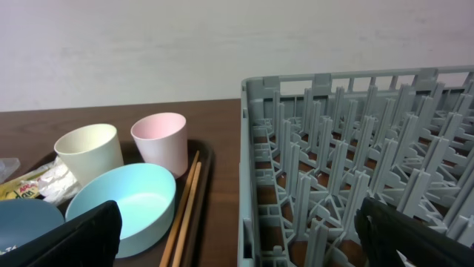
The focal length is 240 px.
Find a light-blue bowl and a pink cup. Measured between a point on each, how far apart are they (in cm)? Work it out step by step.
Light-blue bowl: at (138, 185), depth ≈ 33.5 cm
Pink cup: at (158, 130), depth ≈ 37.6 cm
Difference in the image plane ≈ 7.7 cm
Depth difference = 37.6 - 33.5 = 4.1 cm
Distance = √(difference in the image plane² + depth difference²) = √(7.7² + 4.1²) = 8.7 cm
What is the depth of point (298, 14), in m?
0.525
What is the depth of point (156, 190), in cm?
33.5
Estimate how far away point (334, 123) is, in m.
0.444
